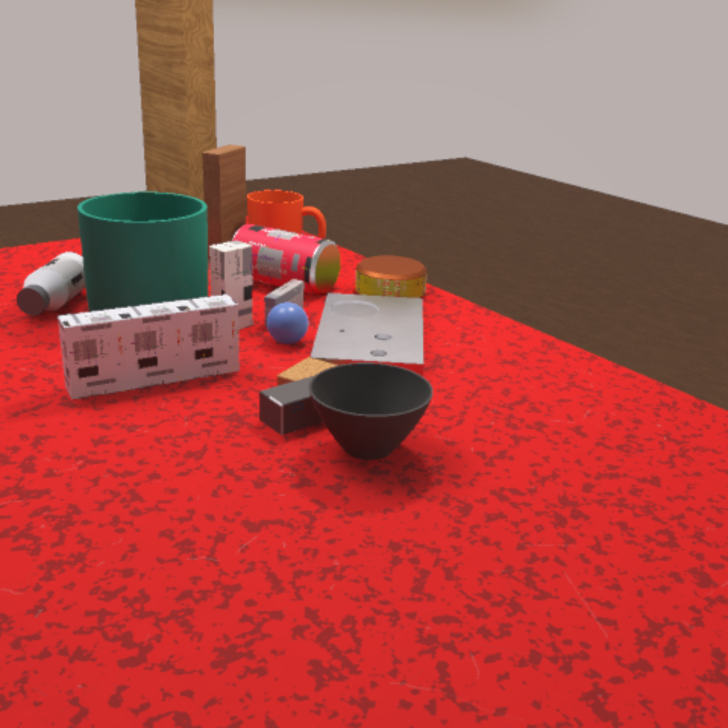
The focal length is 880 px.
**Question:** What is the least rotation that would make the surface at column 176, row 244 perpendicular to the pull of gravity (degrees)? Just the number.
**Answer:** 90

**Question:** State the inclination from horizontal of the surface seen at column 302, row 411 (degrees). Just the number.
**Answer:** 90

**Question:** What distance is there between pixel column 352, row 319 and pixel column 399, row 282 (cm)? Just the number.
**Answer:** 10.2

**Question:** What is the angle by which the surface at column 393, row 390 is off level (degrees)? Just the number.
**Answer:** 64

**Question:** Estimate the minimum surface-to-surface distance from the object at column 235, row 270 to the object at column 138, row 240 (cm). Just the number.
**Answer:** 2.0

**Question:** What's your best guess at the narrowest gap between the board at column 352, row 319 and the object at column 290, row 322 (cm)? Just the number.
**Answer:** 1.0

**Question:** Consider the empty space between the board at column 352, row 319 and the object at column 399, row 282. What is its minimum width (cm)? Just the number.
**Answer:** 0.8

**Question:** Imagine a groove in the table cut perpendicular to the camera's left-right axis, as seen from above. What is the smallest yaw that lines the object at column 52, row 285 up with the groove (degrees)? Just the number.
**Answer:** 5

